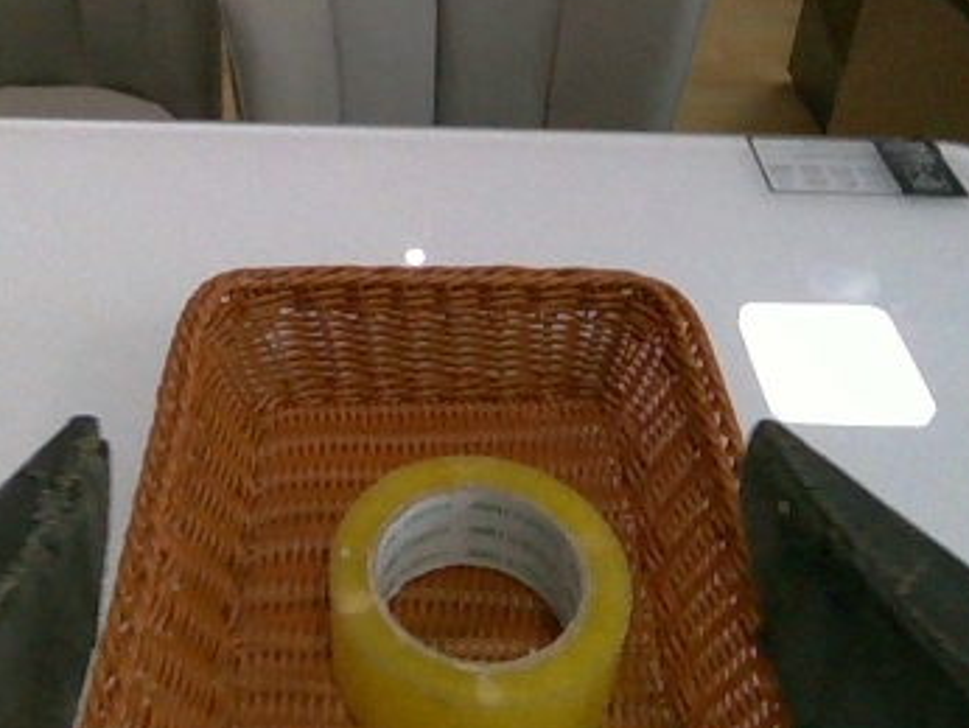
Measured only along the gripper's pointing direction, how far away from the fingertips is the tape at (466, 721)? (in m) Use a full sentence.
Along the gripper's pointing direction, the tape at (466, 721) lies ahead of the fingertips by 0.164 metres.
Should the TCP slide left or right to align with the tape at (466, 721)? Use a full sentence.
The tape at (466, 721) lies to the gripper's right.
